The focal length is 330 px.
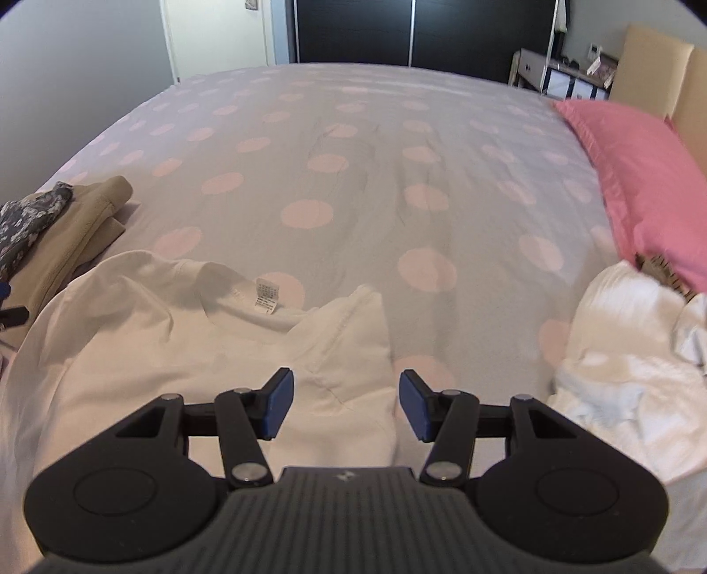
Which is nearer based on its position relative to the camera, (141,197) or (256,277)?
(256,277)

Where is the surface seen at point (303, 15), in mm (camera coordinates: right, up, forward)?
(-279, 1838, 1560)

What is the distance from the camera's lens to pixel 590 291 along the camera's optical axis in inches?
13.34

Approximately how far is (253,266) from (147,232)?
8.10 inches

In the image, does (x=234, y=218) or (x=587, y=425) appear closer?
(x=587, y=425)

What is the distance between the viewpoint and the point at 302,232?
425mm

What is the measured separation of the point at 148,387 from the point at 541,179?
71.6 centimetres

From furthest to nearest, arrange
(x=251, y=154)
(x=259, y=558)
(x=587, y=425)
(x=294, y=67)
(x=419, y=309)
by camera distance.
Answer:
(x=294, y=67) > (x=251, y=154) > (x=419, y=309) > (x=587, y=425) > (x=259, y=558)

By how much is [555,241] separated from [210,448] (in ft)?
1.691

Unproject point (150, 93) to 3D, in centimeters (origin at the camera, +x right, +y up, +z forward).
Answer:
(-140.6, 145.6, 172.8)

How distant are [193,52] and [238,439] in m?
2.689

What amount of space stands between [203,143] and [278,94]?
33.6cm

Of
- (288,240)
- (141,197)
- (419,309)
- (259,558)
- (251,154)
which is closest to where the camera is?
(259,558)

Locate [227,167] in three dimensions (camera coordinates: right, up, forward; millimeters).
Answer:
(-215, 234, 542)

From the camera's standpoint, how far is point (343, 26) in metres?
1.598

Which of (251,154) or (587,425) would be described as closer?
(587,425)

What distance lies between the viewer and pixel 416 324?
1.102ft

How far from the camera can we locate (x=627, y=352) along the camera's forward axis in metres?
0.262

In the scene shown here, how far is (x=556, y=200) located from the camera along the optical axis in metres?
0.497

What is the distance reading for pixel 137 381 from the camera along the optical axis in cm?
28.4

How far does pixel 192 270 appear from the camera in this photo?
0.341 m

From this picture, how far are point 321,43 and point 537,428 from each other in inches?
93.89

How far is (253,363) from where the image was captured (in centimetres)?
30.6
